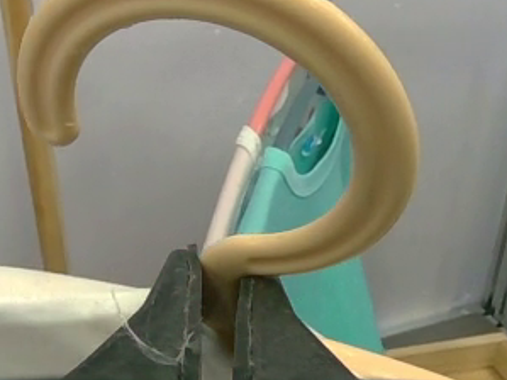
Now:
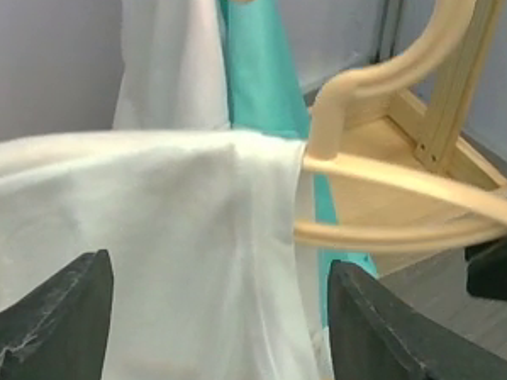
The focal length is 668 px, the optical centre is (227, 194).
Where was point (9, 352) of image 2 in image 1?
on the gripper
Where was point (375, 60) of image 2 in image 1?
[488, 302]
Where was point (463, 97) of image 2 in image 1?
out of view
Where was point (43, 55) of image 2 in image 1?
hidden
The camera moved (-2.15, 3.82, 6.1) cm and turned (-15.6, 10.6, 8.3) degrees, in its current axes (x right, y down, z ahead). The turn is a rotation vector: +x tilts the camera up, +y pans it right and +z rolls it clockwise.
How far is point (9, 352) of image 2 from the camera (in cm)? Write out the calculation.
Match in image 1: it moves with the camera, so can't triangulate
Estimated depth ≈ 8.9 cm
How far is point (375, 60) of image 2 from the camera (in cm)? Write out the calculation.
Match in image 1: (488, 302)
Lens distortion: small
Without the rotation = (488, 302) rotated by (15.6, -10.6, -8.3) degrees = (353, 90)
Disparity in y = 90 - 60 = 30 px
Pixels from centre = 90 - 194 = -104 px
Depth = (focal length * move down - pixels from centre * move ahead) / disparity = (668 * 3.82 - (-104) * 6.1) / 30 = (2551.76 - (-634.4)) / 30 = 3186.16 / 30 = 106.2 cm
